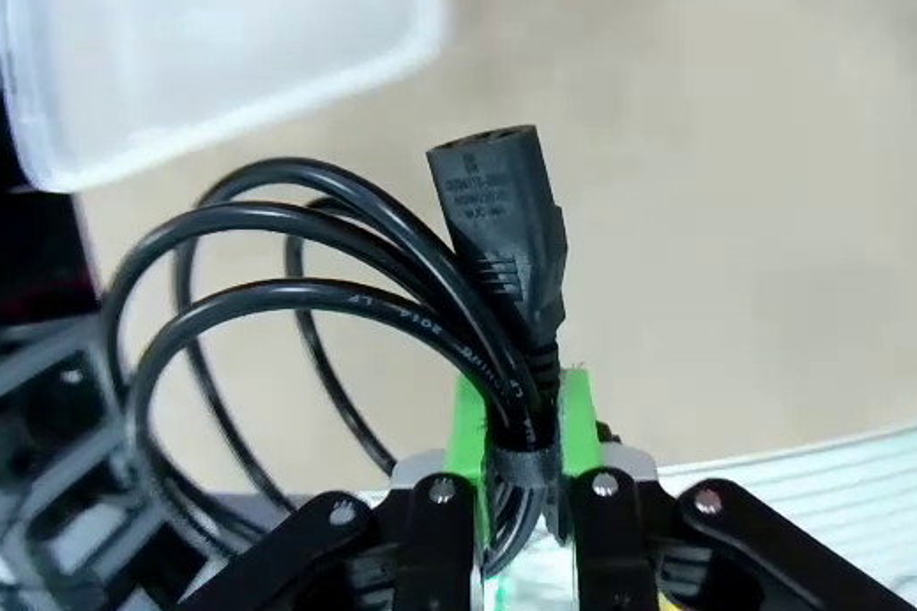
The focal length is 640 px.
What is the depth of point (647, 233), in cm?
44.8
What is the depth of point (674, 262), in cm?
45.1
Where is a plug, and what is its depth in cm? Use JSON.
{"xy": [495, 211], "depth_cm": 13.0}
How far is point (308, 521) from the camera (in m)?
0.097
